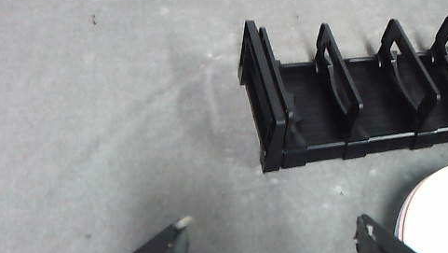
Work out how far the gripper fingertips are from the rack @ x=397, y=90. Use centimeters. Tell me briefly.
Around 35.8 cm to the rack @ x=397, y=90.
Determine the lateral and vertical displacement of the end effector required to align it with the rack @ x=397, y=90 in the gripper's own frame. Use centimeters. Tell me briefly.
The gripper should go 13.0 cm right and 4.8 cm down.
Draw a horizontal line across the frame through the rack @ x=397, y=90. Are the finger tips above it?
No.
